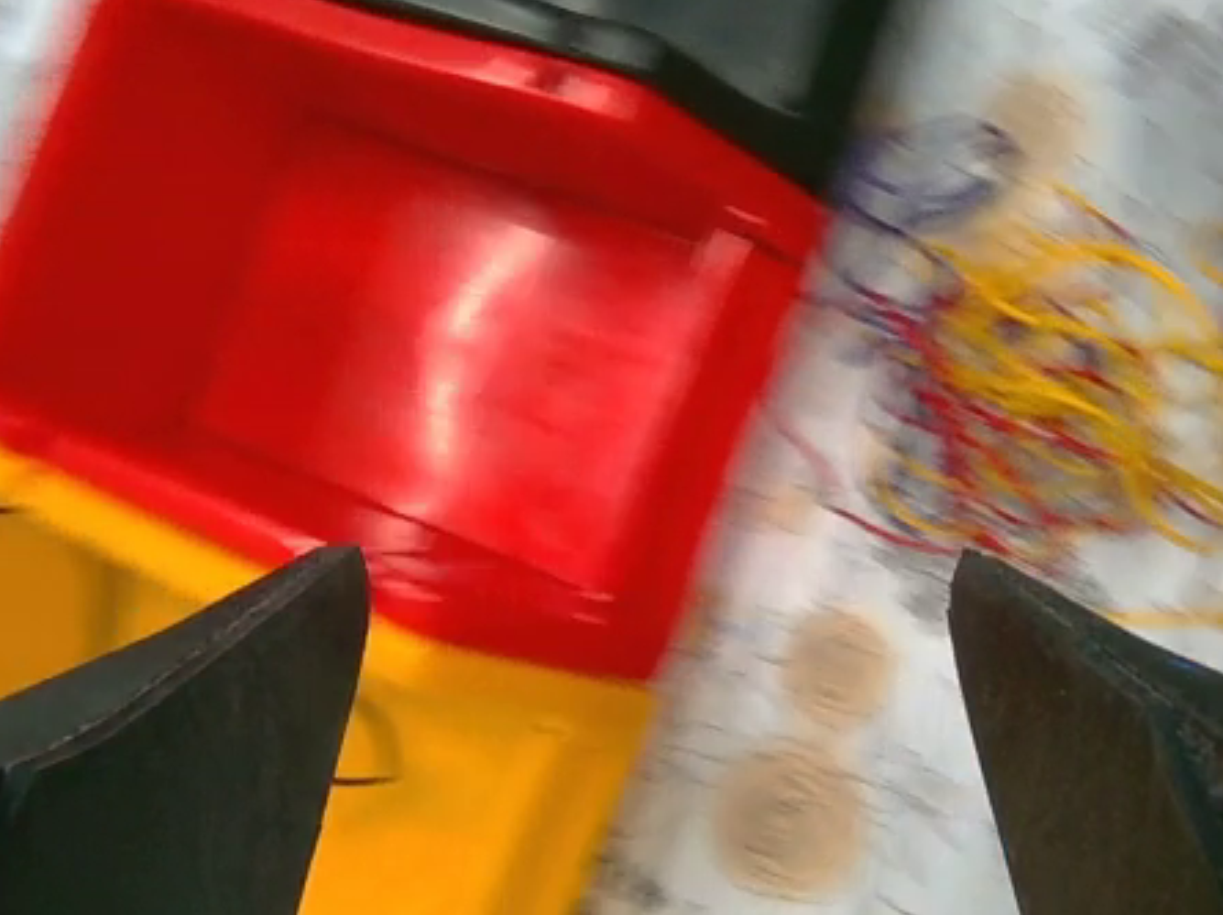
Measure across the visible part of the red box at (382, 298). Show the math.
Real size ≈ 17.8 cm
Edges: (35, 157), (734, 442)
Size in the image = √((734 - 35)² + (442 - 157)²) = 755 px
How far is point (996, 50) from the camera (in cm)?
28.2
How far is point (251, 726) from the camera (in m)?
0.109
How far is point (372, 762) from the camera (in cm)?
29.6
